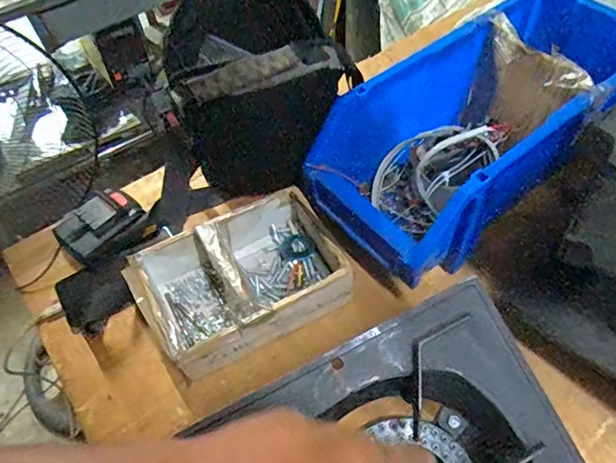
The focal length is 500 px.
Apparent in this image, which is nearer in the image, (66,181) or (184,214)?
(184,214)

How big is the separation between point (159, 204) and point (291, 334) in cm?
27.4

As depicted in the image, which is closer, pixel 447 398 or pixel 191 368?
pixel 447 398

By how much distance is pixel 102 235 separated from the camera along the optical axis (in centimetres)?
66.8

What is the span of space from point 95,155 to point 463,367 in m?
1.63

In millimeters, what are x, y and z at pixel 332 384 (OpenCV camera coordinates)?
(21, 129, 420)

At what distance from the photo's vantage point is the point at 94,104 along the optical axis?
1.83 m

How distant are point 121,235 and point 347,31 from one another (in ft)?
4.21

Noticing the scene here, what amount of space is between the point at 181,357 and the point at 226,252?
125mm

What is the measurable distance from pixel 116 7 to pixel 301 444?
56.93 inches

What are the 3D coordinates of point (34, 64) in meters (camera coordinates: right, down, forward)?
(-1.069, -0.654, 1.945)

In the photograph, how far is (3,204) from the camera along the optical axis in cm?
172.6

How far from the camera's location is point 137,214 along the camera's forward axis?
0.69m

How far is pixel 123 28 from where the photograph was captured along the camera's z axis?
164.3 cm

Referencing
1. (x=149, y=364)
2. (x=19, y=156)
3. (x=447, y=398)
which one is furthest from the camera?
(x=19, y=156)

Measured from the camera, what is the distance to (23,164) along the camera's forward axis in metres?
1.71

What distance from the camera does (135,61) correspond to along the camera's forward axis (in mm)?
1756

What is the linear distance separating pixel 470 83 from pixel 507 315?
345 millimetres

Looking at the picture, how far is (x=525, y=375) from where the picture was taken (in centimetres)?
43.9

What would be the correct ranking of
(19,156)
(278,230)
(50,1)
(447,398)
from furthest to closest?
(19,156)
(50,1)
(278,230)
(447,398)

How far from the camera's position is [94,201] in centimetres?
67.8

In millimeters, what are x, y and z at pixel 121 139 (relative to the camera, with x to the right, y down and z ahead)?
(-657, -322, 1748)

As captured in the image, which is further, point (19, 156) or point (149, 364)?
point (19, 156)
